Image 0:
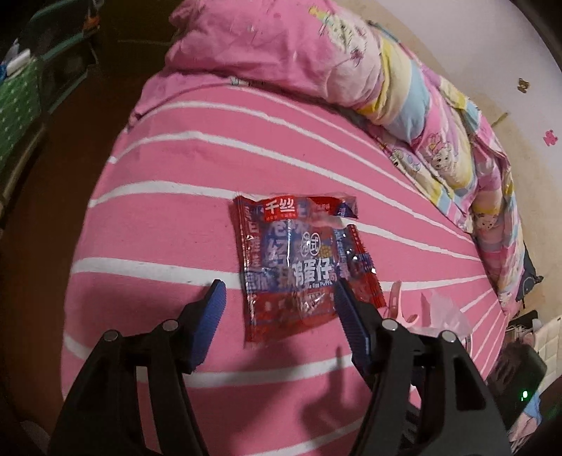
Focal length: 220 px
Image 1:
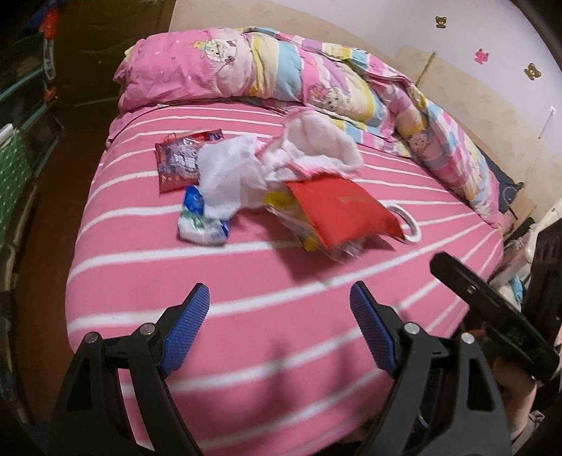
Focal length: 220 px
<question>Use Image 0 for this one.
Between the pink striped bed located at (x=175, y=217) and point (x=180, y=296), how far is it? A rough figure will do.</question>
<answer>about 53 mm</answer>
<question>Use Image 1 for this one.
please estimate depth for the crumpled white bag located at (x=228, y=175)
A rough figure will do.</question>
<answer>about 216 mm</answer>
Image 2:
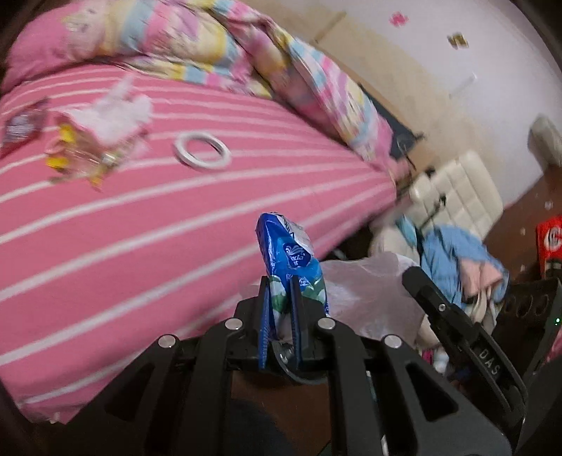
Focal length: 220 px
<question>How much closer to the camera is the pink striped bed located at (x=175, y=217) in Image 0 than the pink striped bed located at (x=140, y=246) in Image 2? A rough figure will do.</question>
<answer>79 mm</answer>
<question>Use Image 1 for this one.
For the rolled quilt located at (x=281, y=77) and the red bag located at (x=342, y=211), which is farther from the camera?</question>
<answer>the rolled quilt</answer>
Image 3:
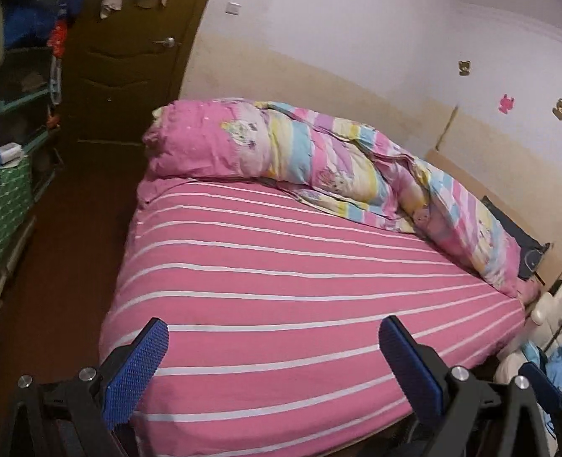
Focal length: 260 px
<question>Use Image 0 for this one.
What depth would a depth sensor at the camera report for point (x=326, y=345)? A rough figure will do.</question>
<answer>about 144 mm</answer>
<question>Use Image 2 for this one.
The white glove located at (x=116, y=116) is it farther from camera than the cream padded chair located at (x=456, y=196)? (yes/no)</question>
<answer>no</answer>
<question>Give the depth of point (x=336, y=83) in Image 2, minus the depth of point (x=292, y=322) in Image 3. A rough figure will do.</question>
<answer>332 mm</answer>
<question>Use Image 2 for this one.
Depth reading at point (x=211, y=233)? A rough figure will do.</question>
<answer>about 285 mm</answer>
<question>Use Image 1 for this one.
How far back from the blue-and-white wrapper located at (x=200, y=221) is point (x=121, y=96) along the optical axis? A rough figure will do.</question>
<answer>about 169 mm</answer>
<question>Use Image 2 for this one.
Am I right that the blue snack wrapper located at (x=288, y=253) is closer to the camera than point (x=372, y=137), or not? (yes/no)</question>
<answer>yes</answer>
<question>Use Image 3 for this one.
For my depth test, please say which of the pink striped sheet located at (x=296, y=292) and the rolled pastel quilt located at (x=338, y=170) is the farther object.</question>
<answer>the rolled pastel quilt</answer>
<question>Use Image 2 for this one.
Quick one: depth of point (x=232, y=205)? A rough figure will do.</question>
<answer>about 329 mm</answer>
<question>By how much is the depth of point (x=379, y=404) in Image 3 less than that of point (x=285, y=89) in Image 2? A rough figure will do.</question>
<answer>317 mm</answer>
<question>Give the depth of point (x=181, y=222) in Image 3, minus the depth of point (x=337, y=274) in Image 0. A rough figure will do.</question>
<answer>356 mm</answer>
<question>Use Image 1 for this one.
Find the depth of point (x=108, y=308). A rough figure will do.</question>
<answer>about 141 mm</answer>
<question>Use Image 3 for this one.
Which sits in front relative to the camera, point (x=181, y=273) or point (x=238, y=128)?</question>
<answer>point (x=181, y=273)</answer>
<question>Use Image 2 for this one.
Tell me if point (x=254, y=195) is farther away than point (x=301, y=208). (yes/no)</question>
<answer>no</answer>
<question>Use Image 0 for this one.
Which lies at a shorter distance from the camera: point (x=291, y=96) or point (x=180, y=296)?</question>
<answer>point (x=180, y=296)</answer>
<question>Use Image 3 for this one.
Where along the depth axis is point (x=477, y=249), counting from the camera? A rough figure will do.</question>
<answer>about 835 mm</answer>
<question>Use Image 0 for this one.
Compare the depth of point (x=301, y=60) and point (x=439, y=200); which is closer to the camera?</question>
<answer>point (x=301, y=60)</answer>
